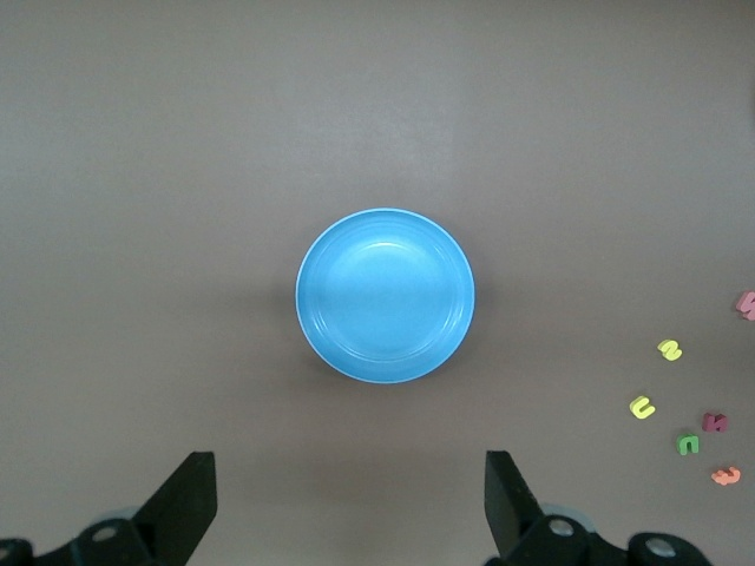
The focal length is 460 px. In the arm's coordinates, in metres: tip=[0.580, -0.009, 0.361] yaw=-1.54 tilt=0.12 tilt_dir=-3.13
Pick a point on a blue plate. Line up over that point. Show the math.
Blue plate: pixel (383, 283)
Where the gripper would land: (372, 277)
Offset right in the image ≈ 0.013 m
Offset up in the image ≈ -0.008 m
Image right, in the arm's axes = (cos(yaw), sin(yaw)) = (cos(-1.54), sin(-1.54)) = (0.031, -1.000)
Image up, in the arm's axes = (-sin(yaw), cos(yaw)) = (1.000, 0.031)
Move = offset right * image right + offset up * image up = 0.013 * (0.031, -1.000) + (-0.008) * (1.000, 0.031) = (-0.008, -0.013) m
Target = tip + move = (0.580, -0.009) + (-0.008, -0.013) = (0.572, -0.022) m
Distance to move = sqrt((-0.008)^2 + (-0.013)^2) = 0.015 m
Lined up before the move (within 0.02 m)? 0.015 < 0.02, so yes
